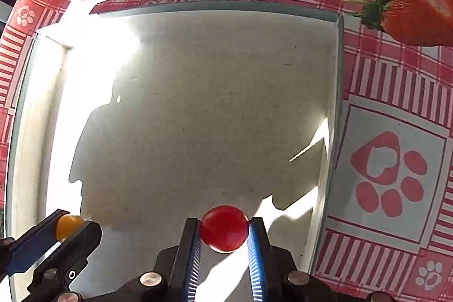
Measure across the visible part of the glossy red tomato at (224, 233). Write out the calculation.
Actual size ≈ 2.2 cm
Edge pixels: (224, 205), (224, 253)
Apparent size = 253 − 205 = 48 px
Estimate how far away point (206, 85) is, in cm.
15.6
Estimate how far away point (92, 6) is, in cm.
19.3
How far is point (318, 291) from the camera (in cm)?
6.9
